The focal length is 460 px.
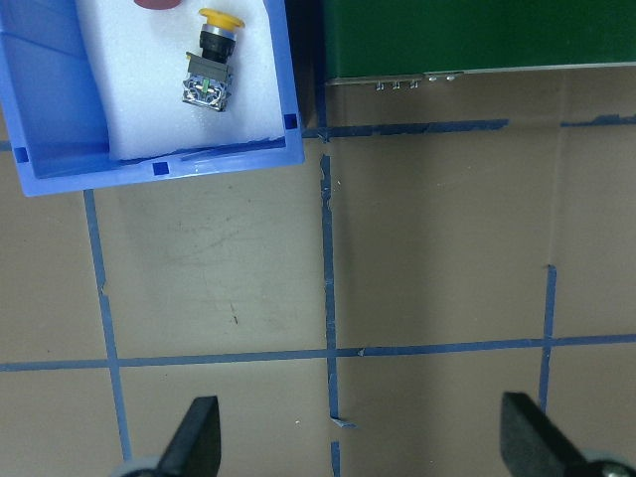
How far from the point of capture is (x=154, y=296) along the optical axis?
49.3 centimetres

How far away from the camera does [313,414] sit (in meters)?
0.529

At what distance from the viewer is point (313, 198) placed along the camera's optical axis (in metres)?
0.472

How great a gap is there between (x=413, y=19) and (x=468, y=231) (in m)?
0.218

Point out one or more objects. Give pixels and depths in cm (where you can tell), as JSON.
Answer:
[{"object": "yellow button", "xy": [211, 60], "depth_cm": 38.8}, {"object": "red cap", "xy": [158, 5]}]

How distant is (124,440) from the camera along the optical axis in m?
0.532

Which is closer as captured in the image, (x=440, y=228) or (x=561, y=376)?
(x=440, y=228)

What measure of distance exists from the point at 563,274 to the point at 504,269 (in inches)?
2.60

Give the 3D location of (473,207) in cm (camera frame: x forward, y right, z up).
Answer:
(47.8, 15.8, 3.4)

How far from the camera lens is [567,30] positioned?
37.3cm

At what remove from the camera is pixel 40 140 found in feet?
1.096

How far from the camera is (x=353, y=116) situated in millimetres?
454

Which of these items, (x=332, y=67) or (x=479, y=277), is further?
(x=479, y=277)

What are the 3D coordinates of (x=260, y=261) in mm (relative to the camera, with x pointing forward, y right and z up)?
(486, -63, -23)

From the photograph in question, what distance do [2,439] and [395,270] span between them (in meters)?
0.490

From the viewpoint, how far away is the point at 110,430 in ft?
1.733

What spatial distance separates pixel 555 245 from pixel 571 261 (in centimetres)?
2.7

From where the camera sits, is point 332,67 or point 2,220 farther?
point 2,220
